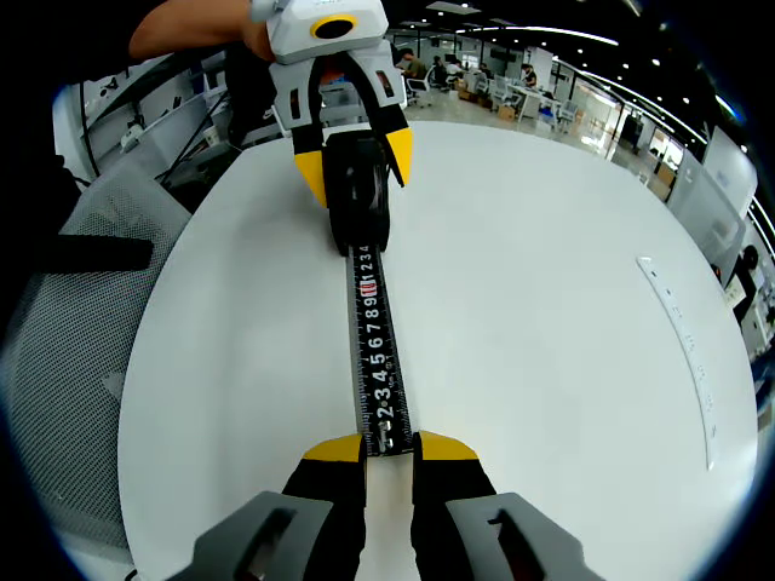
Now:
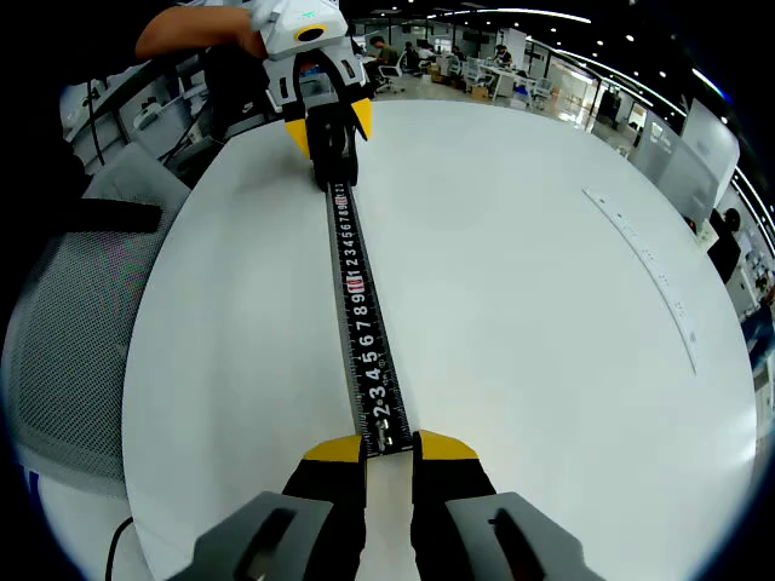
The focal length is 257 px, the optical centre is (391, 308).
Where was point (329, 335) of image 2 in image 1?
hidden
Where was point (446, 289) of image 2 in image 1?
[494, 433]
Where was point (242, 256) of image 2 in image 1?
[238, 343]
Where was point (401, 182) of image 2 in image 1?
[444, 251]
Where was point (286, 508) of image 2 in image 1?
on the gripper
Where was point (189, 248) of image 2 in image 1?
[178, 309]
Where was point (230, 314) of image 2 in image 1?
[226, 428]
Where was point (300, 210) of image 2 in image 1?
[313, 282]
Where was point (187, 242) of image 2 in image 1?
[176, 298]
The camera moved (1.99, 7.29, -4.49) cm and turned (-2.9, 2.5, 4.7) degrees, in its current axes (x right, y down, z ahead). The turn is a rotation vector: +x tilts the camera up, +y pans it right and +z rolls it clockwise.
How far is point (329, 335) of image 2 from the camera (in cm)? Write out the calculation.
Match in image 1: hidden, so can't triangulate
Estimated depth ≈ 15.9 cm
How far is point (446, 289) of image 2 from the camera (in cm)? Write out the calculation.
Match in image 1: (494, 433)
Lens distortion: too large to triangulate
Estimated depth ≈ 17.7 cm
